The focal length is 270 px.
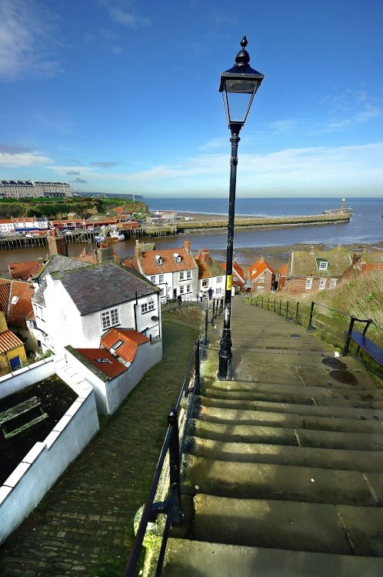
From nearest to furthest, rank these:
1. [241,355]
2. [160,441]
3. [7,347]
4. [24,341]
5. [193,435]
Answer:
[193,435] → [241,355] → [160,441] → [7,347] → [24,341]

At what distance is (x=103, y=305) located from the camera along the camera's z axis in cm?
1568

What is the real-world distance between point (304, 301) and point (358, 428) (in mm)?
15778

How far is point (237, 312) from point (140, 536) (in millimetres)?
14379

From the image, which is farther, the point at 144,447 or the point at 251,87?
the point at 144,447

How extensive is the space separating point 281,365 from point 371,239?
83455 millimetres

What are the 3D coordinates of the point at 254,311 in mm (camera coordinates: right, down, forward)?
(3768, 1393, 15898)

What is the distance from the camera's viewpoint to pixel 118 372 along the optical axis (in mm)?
12312

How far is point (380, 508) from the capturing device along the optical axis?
9.66 ft

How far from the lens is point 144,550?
3.92 metres

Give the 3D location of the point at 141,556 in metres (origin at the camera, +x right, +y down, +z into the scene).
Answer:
(-0.86, 4.60, 4.59)

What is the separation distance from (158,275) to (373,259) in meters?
22.7

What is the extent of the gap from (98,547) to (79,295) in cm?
1118

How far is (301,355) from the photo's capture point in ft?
23.3

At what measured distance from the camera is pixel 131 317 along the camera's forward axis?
17.6 m

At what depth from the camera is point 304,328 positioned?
415 inches

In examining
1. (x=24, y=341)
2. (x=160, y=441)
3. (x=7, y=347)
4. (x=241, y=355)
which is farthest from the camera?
(x=24, y=341)

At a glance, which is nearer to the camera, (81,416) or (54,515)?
(54,515)

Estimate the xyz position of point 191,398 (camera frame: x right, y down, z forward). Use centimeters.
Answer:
(-1, 187, 456)

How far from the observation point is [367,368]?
246 inches

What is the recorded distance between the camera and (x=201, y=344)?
7973 millimetres

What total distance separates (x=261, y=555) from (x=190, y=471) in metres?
1.15

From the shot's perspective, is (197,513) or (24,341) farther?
(24,341)
